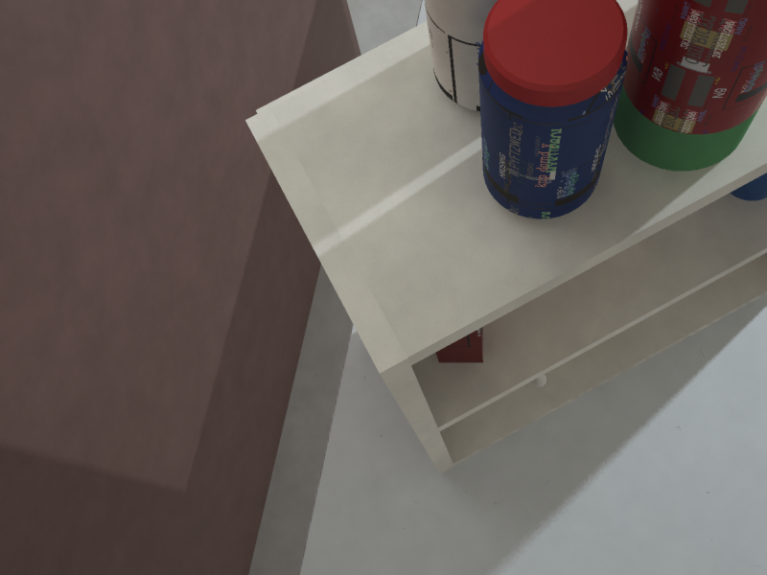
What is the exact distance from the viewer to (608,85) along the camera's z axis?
0.341m

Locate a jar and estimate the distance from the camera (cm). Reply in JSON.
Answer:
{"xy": [548, 100], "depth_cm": 33.2}

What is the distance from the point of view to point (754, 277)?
86.3 cm

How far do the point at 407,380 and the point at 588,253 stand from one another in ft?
0.425

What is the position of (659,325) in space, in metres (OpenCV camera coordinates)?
(0.307, 0.042, 0.859)

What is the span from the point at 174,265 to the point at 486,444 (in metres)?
0.463

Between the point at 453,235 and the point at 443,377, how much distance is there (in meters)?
0.225

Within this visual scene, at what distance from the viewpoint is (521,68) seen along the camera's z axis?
33.1cm

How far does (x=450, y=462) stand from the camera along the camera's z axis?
81.7 centimetres

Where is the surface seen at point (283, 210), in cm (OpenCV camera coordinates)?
(-18.0, -13.9, 138.7)

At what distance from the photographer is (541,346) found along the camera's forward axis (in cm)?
64.4

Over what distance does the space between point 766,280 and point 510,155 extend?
602 mm

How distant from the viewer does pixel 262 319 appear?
1354 millimetres

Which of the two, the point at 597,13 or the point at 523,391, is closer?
the point at 597,13

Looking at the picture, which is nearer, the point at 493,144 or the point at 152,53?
the point at 493,144

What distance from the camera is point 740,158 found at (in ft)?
1.441

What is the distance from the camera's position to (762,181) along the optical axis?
0.619m

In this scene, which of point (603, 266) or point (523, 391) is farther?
point (523, 391)
